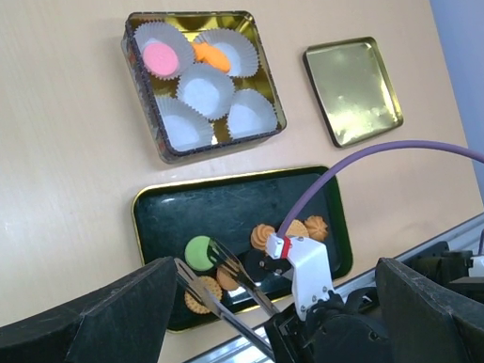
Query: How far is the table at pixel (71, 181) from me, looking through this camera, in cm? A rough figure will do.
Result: 42 centimeters.
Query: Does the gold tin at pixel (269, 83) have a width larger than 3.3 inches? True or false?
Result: True
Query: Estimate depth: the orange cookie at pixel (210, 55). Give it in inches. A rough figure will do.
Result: The orange cookie at pixel (210, 55) sits about 19 inches away.
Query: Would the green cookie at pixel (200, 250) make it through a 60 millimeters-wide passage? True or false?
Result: True
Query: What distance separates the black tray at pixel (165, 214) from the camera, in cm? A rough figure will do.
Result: That's 47 centimeters.
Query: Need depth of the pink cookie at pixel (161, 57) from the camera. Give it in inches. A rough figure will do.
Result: The camera is 18 inches from the pink cookie at pixel (161, 57).
